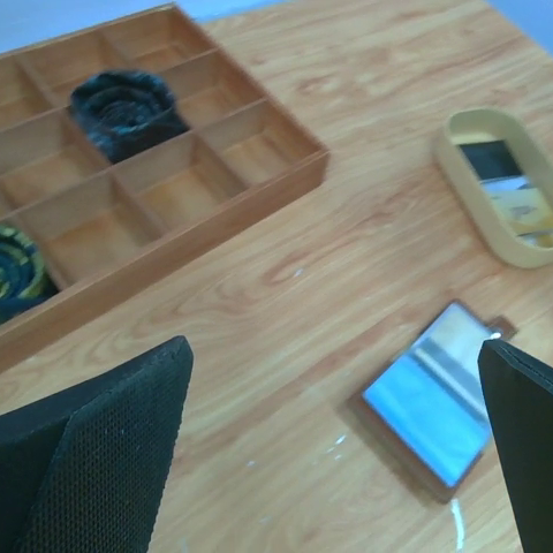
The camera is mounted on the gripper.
Comparing how far the tan oval dish and the dark dotted cloth seen at (122, 103) are from the camera, the farther is the tan oval dish.
Edge to edge, the dark dotted cloth seen at (122, 103) spans 8.3 centimeters.
